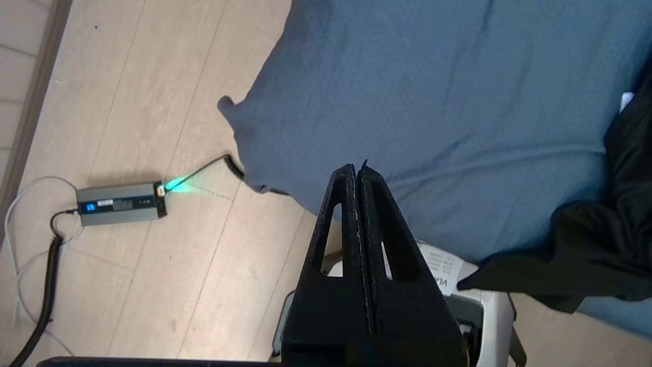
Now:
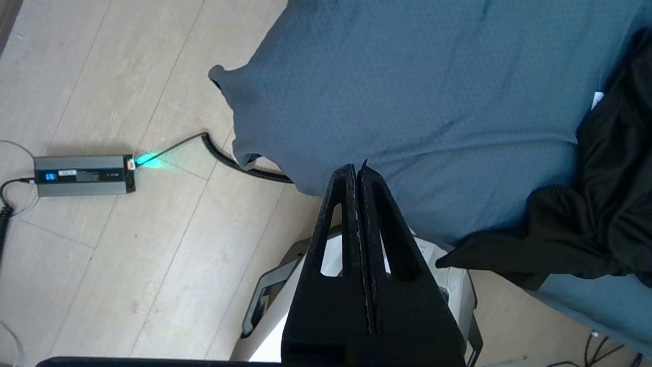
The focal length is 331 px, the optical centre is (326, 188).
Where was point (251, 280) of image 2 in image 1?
[281, 296]
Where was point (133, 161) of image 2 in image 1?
[163, 187]
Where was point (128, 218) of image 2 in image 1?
[162, 241]
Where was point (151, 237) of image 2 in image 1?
[184, 259]
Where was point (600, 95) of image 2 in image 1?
[629, 95]
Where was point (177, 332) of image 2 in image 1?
[214, 348]
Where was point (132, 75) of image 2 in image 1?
[157, 105]
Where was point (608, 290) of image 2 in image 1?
out of view
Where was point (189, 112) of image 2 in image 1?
[211, 136]
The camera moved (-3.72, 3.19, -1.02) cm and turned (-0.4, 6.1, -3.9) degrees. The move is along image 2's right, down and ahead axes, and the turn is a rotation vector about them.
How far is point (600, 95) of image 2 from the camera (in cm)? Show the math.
In image 1: (629, 95)
Lens distortion: small
With the camera's turn undone = (629, 95) rotated by (0.4, -6.1, 3.9) degrees = (575, 118)
Disparity in x = 575 - 600 = -25 px
Pixels from centre = 575 - 326 = 249 px
Depth = (focal length * move right - pixels from centre * move ahead) / disparity = (331 * (-3.72) - 249 * (-1.02)) / (-25) = (-1231.32 - (-253.98)) / (-25) = -977.34 / (-25) = 39.1 cm
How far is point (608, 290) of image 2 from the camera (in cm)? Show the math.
In image 1: out of view, so can't triangulate
Depth by eye ≈ 46.9 cm
